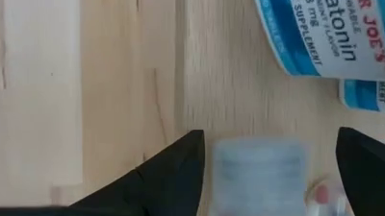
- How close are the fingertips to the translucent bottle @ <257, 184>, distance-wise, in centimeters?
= 2.2
